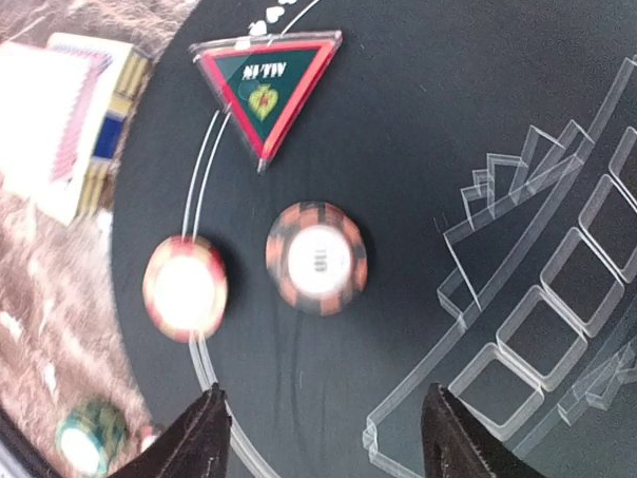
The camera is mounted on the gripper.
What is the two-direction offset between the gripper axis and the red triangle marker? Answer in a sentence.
28 millimetres left and 82 millimetres up should do it.
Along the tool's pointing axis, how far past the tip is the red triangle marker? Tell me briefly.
Roughly 103 millimetres ahead of the tips.
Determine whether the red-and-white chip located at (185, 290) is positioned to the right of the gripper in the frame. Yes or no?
No
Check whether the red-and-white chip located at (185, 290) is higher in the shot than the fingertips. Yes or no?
Yes.
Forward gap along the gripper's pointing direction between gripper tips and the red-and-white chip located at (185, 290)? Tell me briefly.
Around 60 millimetres to go.
